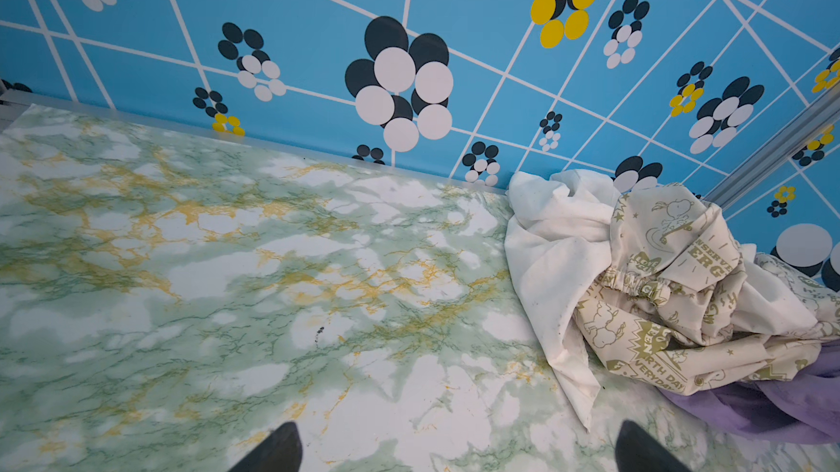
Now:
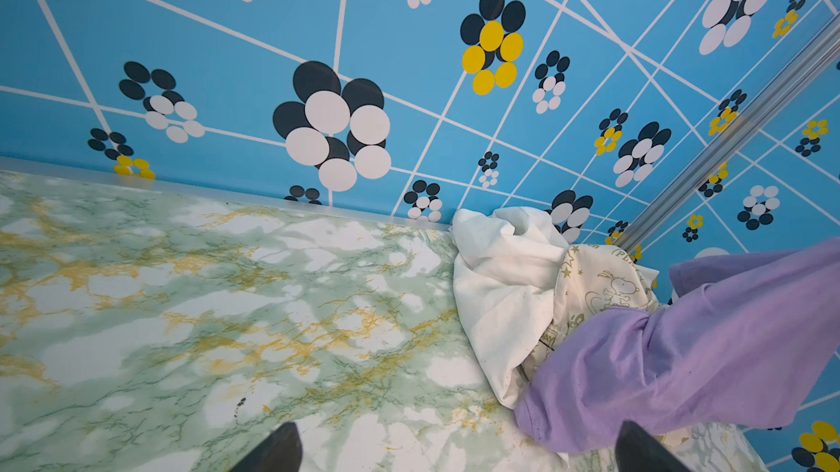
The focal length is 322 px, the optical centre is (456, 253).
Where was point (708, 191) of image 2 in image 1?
[804, 159]
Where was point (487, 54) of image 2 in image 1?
[558, 2]
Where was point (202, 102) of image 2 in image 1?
[286, 61]
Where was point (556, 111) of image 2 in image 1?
[629, 65]
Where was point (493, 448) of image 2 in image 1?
[546, 402]
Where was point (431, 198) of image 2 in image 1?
[489, 161]
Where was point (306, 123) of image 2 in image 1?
[374, 81]
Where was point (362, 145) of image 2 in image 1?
[425, 103]
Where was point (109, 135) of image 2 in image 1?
[209, 93]
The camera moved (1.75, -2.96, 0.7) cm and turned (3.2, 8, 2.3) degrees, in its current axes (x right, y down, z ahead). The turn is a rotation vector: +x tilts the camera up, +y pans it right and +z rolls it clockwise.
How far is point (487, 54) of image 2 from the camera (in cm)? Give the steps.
Match in image 1: (558, 2)
Lens distortion: small, but non-square pixels can throw off triangulation
Depth by eye ≈ 43.7 cm
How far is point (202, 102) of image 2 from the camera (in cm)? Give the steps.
Match in image 1: (286, 61)
Lens distortion: small, but non-square pixels can throw off triangulation
Depth by eye ≈ 38.1 cm
